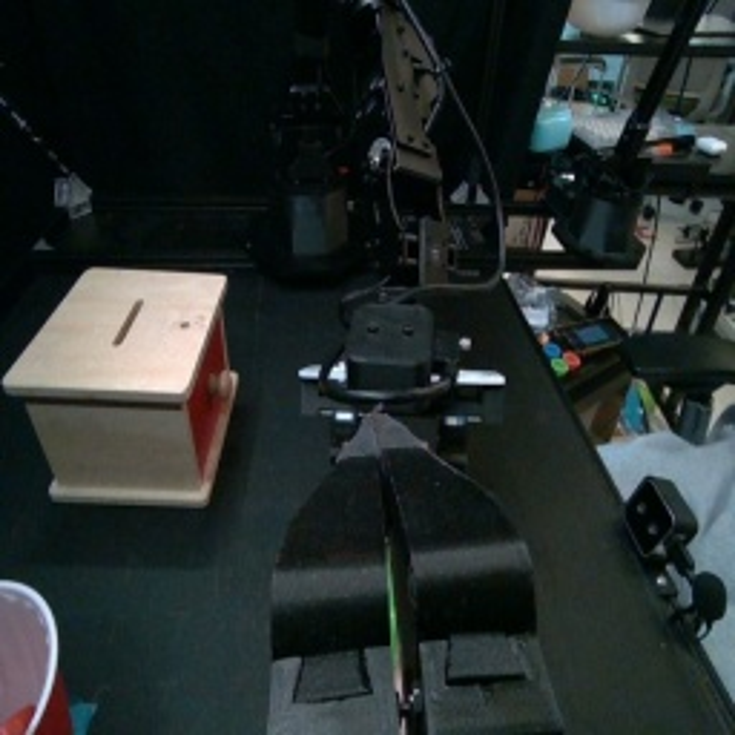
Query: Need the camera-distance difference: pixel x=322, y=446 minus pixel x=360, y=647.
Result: ~44.0 cm
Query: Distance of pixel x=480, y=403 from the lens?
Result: ~29.5 cm
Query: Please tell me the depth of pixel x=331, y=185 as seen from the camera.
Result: ~71.0 cm
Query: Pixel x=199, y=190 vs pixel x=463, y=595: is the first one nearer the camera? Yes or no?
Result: No
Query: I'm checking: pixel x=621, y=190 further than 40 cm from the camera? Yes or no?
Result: Yes
